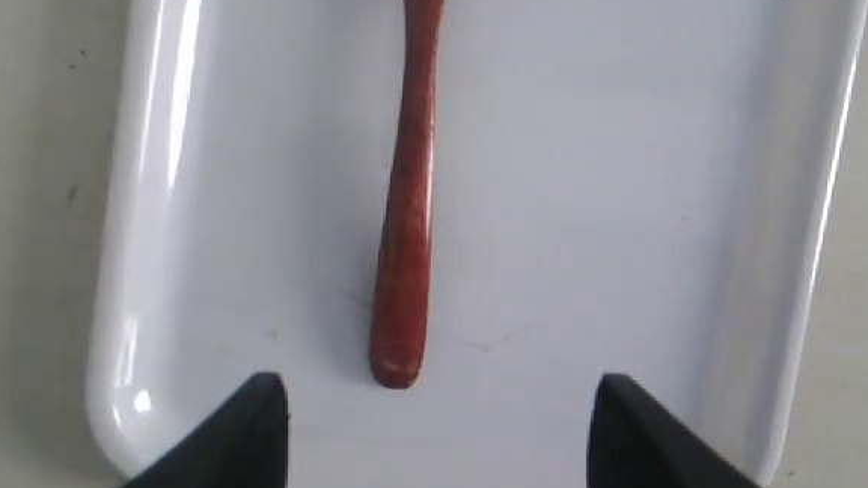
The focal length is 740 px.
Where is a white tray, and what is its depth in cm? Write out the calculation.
Location: (648, 64)
Edges: (113, 174), (821, 224)
Size in the image = √((821 − 113)² + (224 − 174)²) = 710 px
Physical size ≈ 20.2 cm
Distance from the camera = focal length × physical size ÷ size in the image = 740 × 20.2 ÷ 710 = 21.1 cm
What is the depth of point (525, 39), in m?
0.213
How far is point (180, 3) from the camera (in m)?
0.194
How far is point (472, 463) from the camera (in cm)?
21.9
